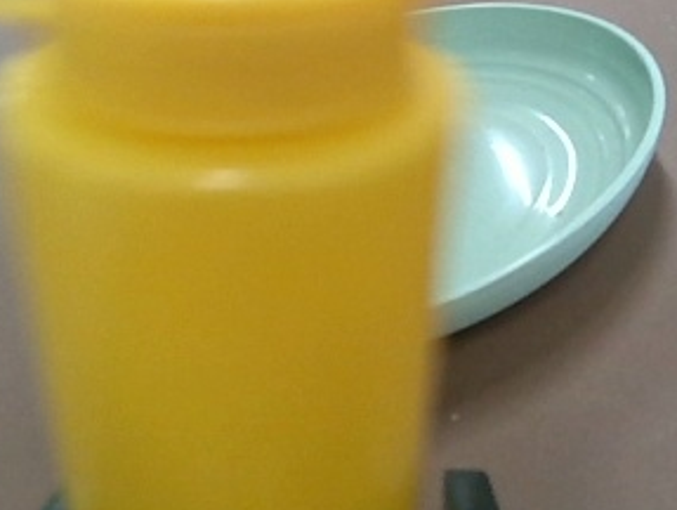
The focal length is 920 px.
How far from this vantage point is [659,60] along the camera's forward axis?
1.124 feet

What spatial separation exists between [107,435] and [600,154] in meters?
0.216

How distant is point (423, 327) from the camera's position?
4.39 inches

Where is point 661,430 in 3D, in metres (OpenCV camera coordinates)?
(0.073, 0.040, 0.210)

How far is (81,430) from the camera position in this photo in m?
0.112

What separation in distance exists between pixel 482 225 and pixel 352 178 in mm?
193

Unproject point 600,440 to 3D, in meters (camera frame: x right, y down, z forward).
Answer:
(0.060, 0.042, 0.213)

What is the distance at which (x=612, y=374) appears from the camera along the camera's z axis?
227 millimetres

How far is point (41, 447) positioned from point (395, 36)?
0.215m

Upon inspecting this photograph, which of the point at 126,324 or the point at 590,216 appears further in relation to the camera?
the point at 590,216

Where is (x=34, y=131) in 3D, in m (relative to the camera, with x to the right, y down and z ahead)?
(-0.032, -0.013, 0.096)

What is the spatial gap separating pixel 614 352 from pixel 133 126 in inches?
6.70

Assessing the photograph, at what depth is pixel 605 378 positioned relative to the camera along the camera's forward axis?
226 mm

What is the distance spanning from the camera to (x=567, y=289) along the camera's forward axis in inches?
10.08

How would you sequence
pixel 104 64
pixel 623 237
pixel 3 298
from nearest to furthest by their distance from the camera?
pixel 104 64 → pixel 623 237 → pixel 3 298

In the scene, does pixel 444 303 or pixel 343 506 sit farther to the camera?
pixel 444 303

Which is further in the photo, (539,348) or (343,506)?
(539,348)

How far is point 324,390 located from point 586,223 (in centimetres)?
14.3

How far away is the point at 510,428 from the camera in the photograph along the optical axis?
8.80 inches

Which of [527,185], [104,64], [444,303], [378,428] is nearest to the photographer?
[104,64]

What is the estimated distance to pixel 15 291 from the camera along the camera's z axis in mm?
350

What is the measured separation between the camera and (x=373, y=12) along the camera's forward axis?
0.093 m

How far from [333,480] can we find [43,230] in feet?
0.147
